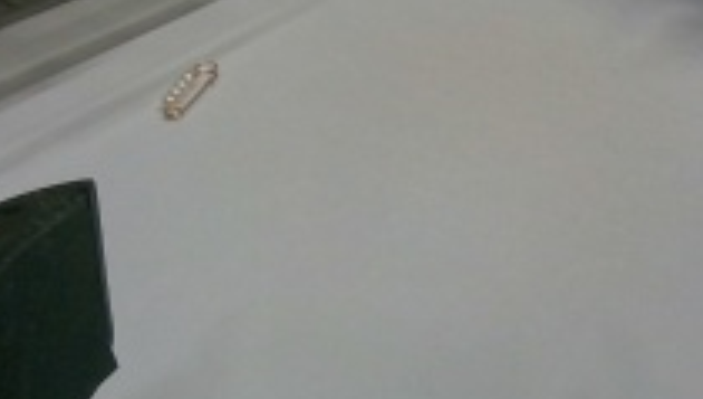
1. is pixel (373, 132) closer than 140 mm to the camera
No.
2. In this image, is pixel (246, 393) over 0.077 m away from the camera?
Yes.
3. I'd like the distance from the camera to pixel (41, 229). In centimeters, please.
It's about 7.8 cm away.
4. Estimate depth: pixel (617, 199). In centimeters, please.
Its depth is about 23.5 cm.
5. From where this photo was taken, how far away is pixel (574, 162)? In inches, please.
Approximately 9.8 in.
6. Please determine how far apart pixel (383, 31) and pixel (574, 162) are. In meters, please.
My estimate is 0.116 m.
